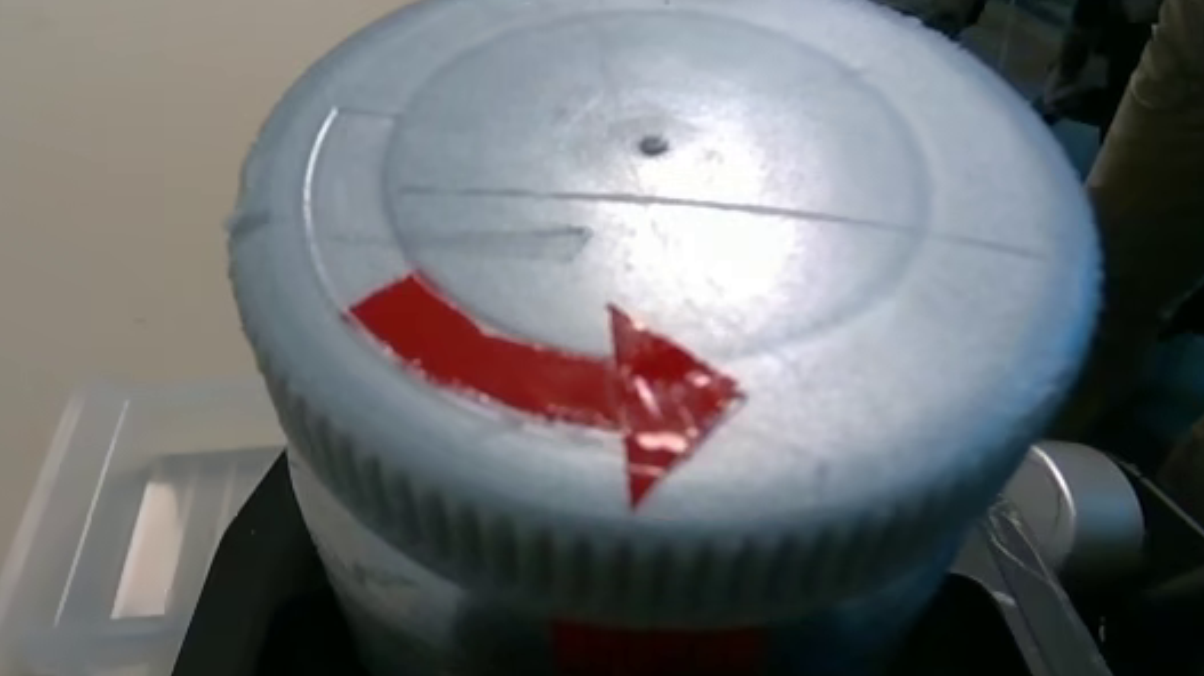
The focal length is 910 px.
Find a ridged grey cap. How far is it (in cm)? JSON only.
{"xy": [670, 282], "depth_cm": 6.2}
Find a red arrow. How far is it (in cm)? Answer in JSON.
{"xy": [654, 396], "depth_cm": 5.7}
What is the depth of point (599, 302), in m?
0.061
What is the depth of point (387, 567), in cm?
6.8
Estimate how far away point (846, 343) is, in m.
0.060
